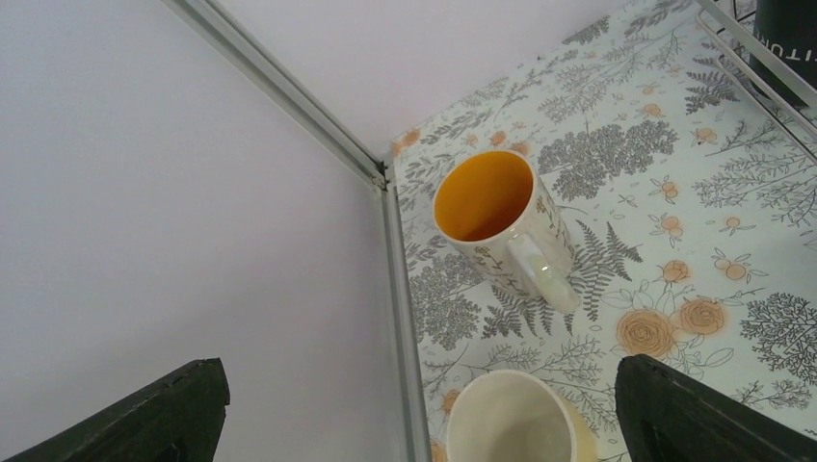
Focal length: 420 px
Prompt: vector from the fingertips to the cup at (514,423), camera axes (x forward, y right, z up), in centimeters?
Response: 22.5, 7.9, -11.5

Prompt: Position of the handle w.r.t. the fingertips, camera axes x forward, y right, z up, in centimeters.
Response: 19.4, 9.8, -0.6

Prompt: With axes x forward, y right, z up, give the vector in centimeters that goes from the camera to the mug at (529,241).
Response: 29.6, 8.5, -0.8

